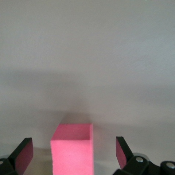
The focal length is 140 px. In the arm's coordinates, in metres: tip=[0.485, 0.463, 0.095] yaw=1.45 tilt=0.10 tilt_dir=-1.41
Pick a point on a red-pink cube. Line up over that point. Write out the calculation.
Red-pink cube: pixel (72, 148)
Spot straight below the gripper: (82, 113)
Error right in the image ≈ -0.009 m
Error up in the image ≈ -0.034 m
Image right, in the arm's axes = (cos(yaw), sin(yaw)) = (cos(1.45), sin(1.45)) = (0.121, 0.993)
Image up, in the arm's axes = (-sin(yaw), cos(yaw)) = (-0.993, 0.121)
Move = error right · image right + error up · image up = -0.009 · (0.121, 0.993) + (-0.034) · (-0.993, 0.121) = (0.033, -0.013) m
Goal = tip + move = (0.485, 0.463) + (0.033, -0.013) = (0.518, 0.450) m
Distance to move = √(0.033² + (-0.013)²) = 0.035 m
Lined up before the move (within 0.02 m)? 0.035 ≥ 0.02, so no
